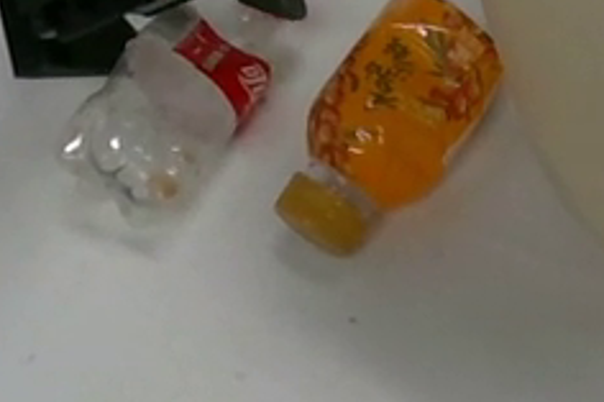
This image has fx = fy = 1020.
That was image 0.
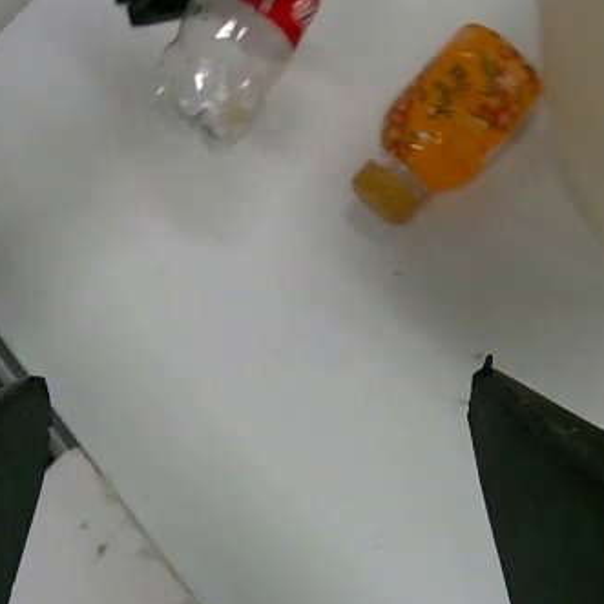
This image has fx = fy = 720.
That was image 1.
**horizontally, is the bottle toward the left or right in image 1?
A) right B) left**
A)

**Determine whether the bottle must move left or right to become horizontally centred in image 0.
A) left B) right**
A)

